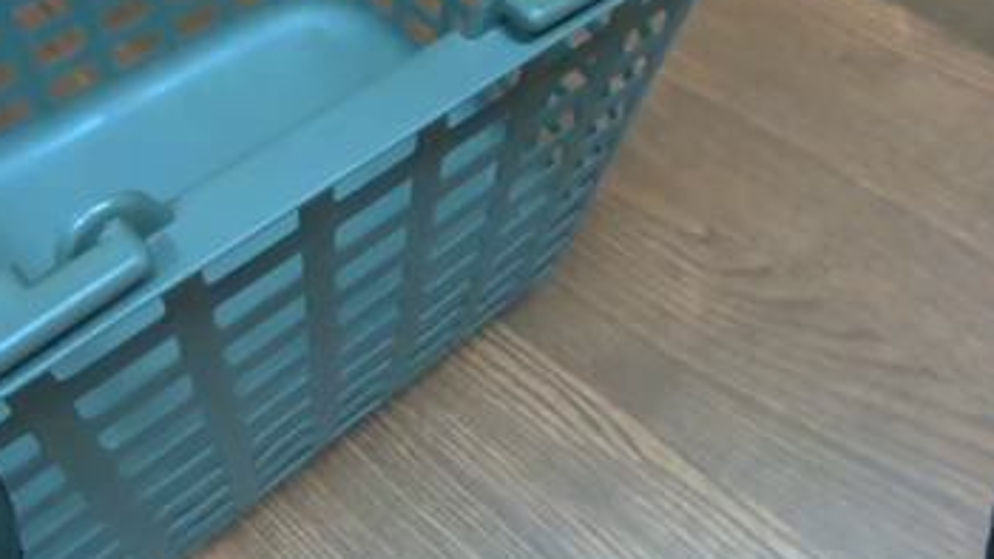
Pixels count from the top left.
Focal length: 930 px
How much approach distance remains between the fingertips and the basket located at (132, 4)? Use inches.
Roughly 15.2 in.
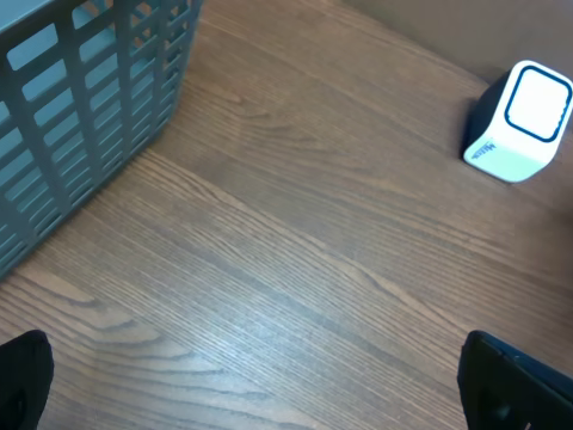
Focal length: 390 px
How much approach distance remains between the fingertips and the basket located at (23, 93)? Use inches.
Roughly 4.8 in.
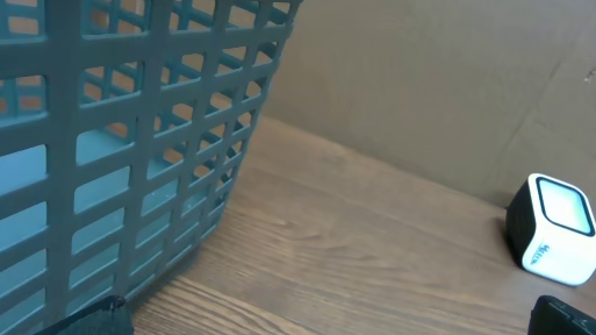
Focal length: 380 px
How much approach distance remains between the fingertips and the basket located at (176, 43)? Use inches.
Roughly 3.3 in.
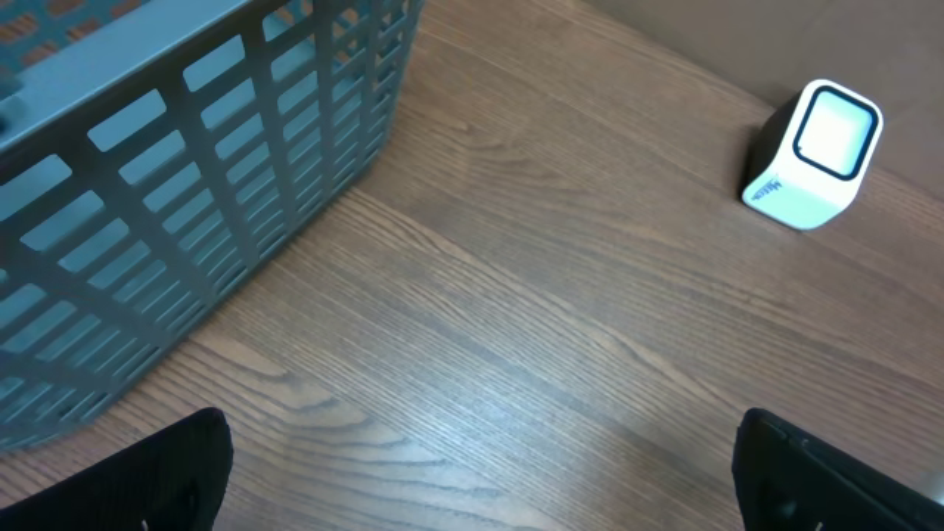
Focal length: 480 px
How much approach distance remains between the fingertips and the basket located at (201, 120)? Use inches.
Roughly 4.7 in.
